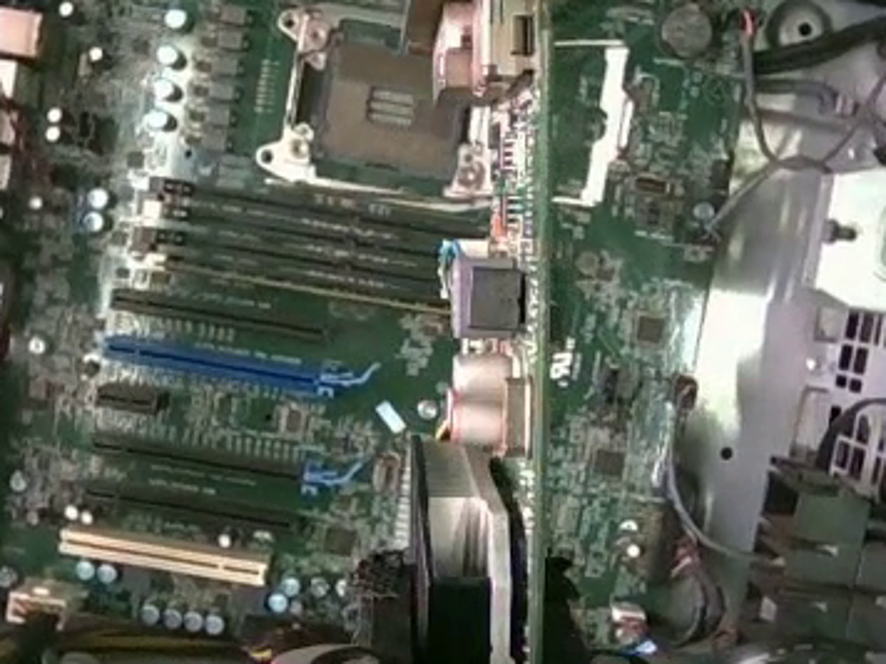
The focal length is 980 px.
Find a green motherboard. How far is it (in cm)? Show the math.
Pixel: (247, 187)
Opposite edges: (9, 211), (700, 316)
Span in pixels = √((700 − 9)² + (316 − 211)²) = 699 px
Actual span ≈ 29.0 cm
Distance = focal length × actual span / span in pixels = 980 × 29.0 / 699 = 40.7 cm
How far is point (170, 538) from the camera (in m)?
0.411
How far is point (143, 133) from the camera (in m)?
0.403
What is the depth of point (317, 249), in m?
0.405
